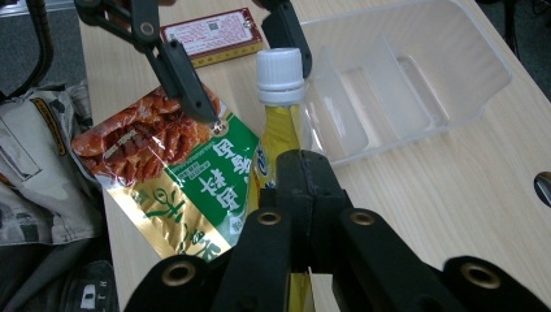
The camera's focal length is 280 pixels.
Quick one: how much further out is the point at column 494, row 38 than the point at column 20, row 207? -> Around 12.2 centimetres.
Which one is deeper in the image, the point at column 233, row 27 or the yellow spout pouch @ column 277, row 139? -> The point at column 233, row 27.
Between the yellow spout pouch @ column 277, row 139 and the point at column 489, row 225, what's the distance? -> Around 32.9 centimetres.
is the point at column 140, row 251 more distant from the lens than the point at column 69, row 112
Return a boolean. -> False
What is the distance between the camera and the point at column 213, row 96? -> Around 34.7 centimetres.
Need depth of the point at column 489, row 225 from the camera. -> Around 32.8 centimetres.
